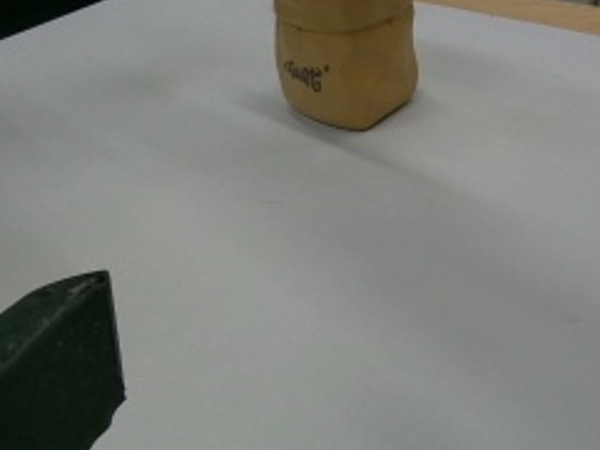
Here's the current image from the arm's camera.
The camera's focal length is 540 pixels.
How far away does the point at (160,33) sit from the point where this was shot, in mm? 503 millimetres
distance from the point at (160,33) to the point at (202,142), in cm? 21.7 centimetres
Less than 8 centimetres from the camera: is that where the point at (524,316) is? No
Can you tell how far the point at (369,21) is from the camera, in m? 0.275 metres
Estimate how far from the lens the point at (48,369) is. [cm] 7.2 centimetres
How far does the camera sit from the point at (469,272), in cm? 21.4 centimetres
